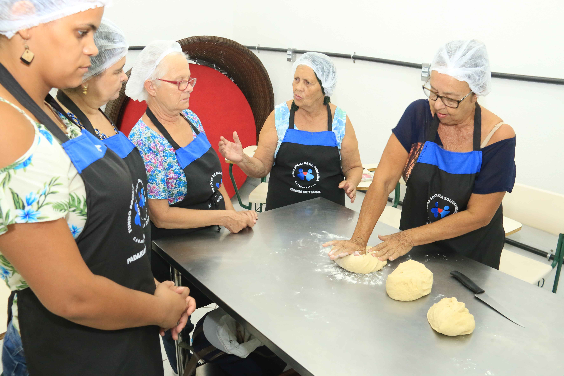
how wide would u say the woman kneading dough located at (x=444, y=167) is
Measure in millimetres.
458
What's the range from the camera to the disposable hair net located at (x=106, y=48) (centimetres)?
161.0
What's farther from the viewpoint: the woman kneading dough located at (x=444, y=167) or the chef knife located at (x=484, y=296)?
woman kneading dough
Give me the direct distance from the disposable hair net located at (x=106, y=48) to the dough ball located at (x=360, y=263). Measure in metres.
0.986
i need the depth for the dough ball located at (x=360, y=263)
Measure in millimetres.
1781
